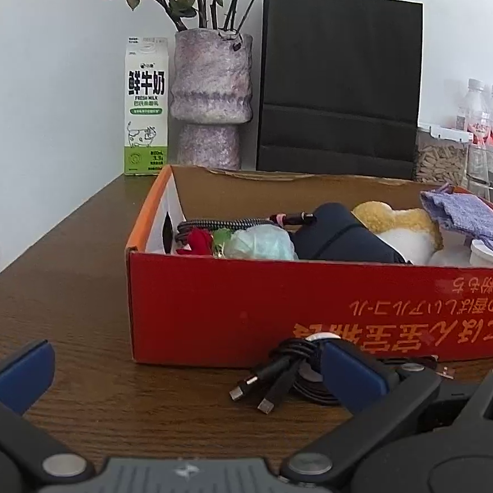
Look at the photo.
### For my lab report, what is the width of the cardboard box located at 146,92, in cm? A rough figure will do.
About 7 centimetres.

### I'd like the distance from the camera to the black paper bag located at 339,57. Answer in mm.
Its depth is about 574 millimetres.

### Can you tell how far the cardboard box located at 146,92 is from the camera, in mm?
Roughly 646 millimetres.

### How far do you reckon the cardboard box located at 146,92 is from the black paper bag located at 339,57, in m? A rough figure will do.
Straight line: 0.31 metres.

